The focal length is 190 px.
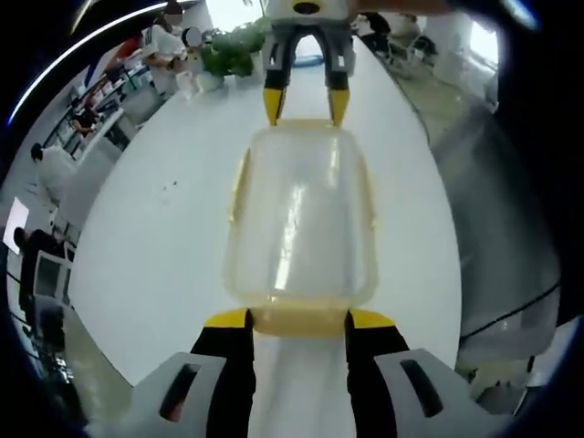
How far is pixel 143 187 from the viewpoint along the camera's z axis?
422mm

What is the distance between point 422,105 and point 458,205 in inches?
91.51

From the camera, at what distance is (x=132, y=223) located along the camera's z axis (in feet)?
1.20

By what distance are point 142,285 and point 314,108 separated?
0.59m

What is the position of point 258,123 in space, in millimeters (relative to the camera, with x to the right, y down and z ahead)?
(-101, -248, 452)

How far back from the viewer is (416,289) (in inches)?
8.91

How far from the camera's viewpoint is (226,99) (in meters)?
0.58

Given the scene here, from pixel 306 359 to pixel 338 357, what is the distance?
42 mm

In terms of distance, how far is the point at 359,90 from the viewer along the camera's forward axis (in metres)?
0.49

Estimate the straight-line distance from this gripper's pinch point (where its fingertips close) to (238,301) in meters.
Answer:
0.17

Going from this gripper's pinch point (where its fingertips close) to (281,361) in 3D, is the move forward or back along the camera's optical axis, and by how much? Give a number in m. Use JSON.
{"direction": "forward", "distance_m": 0.083}

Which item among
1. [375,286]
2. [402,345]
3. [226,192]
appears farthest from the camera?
[226,192]

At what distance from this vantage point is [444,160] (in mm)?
313

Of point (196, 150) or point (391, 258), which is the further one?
point (196, 150)

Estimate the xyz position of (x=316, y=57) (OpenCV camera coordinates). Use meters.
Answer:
(0.084, -0.724, 0.641)

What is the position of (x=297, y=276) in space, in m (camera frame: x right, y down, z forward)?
(-0.001, 0.066, 0.221)

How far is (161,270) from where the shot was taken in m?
0.29

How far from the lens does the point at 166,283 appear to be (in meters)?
0.28

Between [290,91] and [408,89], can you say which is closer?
[290,91]

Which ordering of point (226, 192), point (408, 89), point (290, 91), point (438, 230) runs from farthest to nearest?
1. point (408, 89)
2. point (290, 91)
3. point (226, 192)
4. point (438, 230)

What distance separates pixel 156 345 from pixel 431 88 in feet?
12.11

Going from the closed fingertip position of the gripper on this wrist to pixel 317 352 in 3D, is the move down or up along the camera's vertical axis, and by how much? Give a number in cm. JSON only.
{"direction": "down", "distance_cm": 12.4}

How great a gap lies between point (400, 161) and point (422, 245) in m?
0.18

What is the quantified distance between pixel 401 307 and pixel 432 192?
0.22 metres

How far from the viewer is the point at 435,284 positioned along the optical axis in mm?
223

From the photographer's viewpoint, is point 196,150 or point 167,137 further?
point 167,137

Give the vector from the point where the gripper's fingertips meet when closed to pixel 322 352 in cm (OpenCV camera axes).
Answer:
(3.5, 12.4, 8.4)
